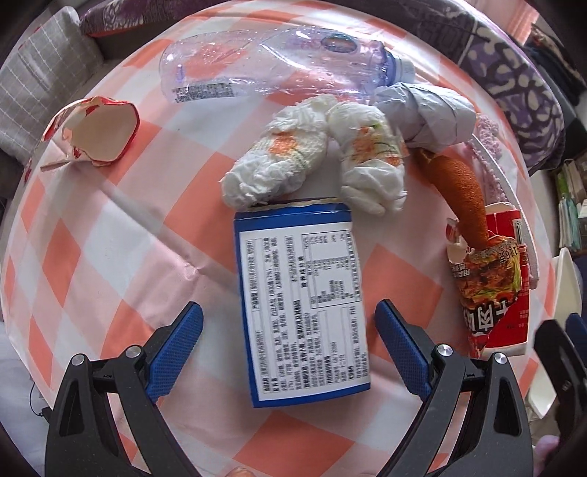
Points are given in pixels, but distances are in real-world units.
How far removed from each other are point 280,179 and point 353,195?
36mm

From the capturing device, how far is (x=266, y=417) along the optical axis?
100 mm

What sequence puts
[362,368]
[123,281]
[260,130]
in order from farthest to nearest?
[260,130] > [123,281] > [362,368]

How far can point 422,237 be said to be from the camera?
0.124 m

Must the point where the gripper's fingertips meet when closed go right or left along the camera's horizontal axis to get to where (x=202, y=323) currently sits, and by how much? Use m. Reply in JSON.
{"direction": "left", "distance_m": 0.046}

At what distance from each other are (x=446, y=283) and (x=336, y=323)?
0.084 m

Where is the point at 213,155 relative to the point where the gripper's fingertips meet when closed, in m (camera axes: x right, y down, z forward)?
(-0.048, -0.090, 0.000)

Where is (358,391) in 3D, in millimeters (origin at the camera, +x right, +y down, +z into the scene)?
(33, 71, 87)

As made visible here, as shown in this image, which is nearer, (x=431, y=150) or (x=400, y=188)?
(x=400, y=188)

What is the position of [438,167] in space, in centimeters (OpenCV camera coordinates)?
(8.7, -4.4, 10.5)

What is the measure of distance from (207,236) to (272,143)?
6.1cm

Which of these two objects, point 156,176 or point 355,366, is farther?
point 156,176

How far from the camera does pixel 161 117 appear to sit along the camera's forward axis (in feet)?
0.453

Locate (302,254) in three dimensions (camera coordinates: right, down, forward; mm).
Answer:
(6, 5, 102)

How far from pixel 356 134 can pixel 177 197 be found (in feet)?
0.356

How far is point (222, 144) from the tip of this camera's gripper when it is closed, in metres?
0.108

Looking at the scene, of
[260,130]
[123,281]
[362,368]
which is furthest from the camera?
[260,130]

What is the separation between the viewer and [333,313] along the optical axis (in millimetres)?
96

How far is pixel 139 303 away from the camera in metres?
0.111

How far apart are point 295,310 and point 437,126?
5.20 inches

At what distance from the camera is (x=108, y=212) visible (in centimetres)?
12.2

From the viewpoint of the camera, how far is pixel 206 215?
0.403 ft

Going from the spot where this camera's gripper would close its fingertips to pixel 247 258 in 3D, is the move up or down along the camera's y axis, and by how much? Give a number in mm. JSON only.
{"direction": "up", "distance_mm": 28}

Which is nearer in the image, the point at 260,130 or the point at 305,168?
the point at 305,168

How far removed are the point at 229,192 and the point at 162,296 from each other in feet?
0.232

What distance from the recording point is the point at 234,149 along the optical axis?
13.2cm

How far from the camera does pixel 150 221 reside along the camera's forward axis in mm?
121
